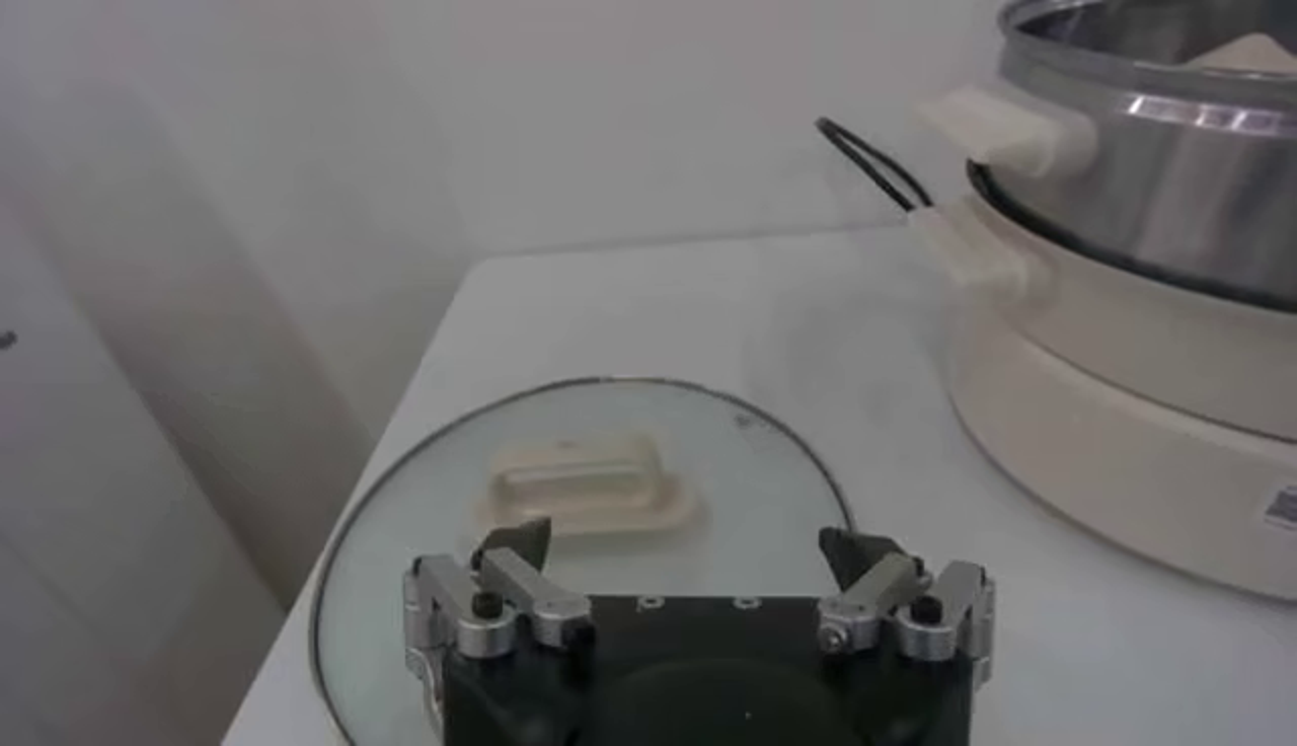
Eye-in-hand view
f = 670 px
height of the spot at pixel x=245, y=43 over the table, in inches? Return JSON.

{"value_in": 8.0}

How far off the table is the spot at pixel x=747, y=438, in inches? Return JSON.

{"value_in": 0.0}

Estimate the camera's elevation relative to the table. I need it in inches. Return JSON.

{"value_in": 11.4}

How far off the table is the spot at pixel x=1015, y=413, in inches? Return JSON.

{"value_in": 1.9}

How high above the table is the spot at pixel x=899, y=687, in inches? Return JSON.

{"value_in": 6.7}

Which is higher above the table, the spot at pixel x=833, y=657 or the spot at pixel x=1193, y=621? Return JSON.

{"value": "spot at pixel x=833, y=657"}

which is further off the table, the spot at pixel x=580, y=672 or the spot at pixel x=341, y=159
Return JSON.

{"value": "spot at pixel x=580, y=672"}

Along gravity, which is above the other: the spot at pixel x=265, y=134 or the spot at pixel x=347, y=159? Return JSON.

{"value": "spot at pixel x=265, y=134"}

